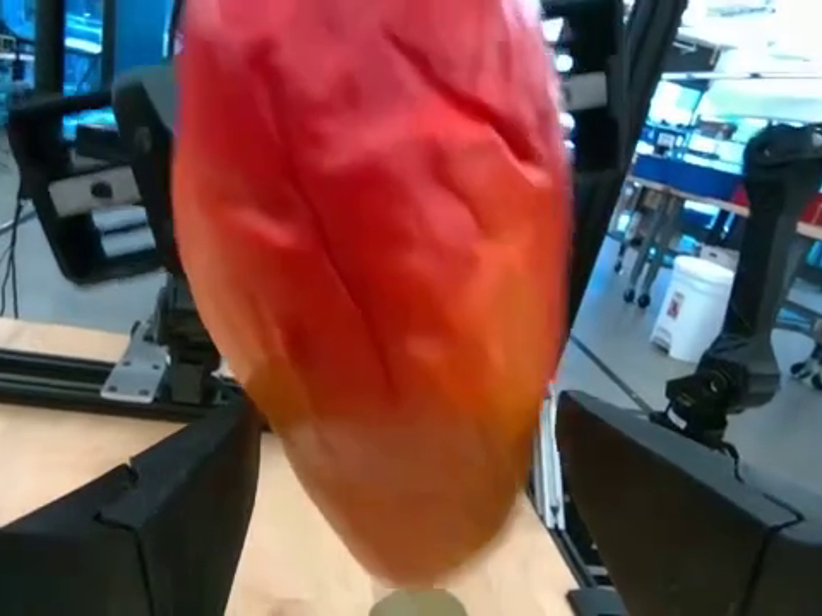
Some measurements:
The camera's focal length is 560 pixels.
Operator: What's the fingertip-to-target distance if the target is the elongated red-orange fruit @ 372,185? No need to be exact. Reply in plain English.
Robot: Approximately 56 mm.
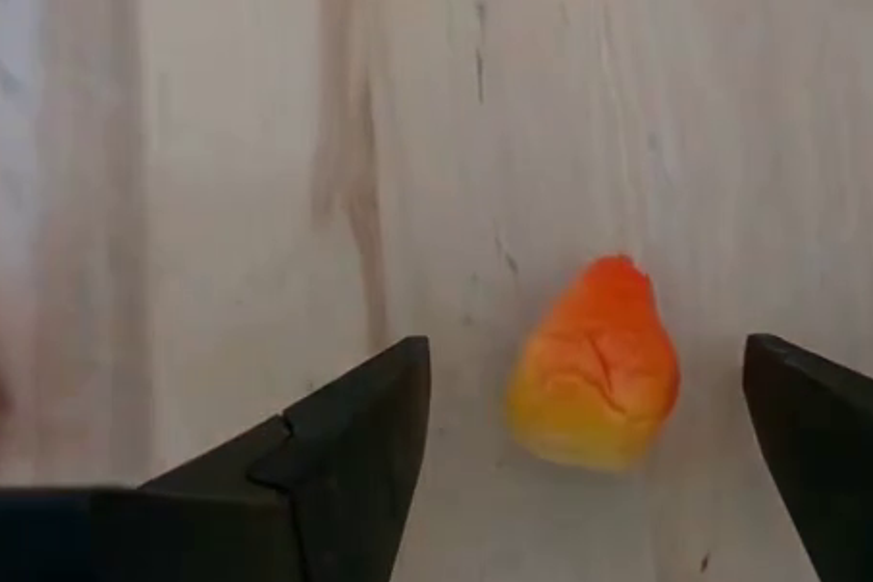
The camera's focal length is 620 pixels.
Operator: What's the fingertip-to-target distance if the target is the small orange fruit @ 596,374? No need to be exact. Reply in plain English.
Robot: Approximately 18 mm.
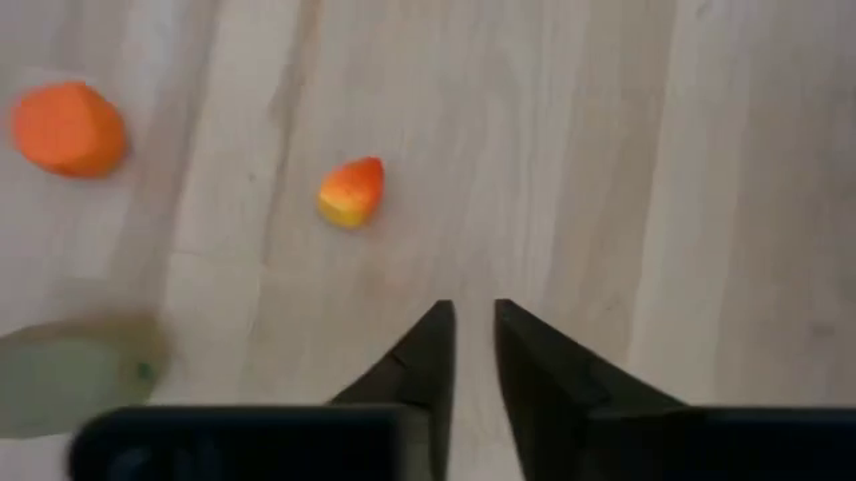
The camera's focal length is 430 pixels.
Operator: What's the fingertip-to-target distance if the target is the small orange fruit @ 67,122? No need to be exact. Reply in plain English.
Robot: Approximately 197 mm.
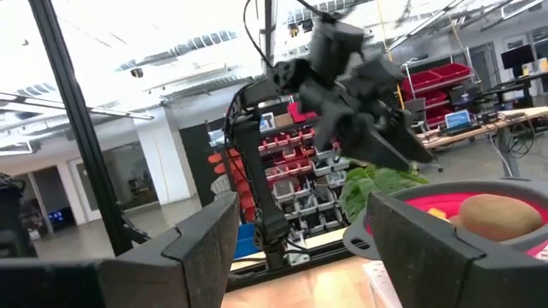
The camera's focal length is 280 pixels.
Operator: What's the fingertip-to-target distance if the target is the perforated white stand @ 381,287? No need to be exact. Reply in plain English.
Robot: Approximately 299 mm.
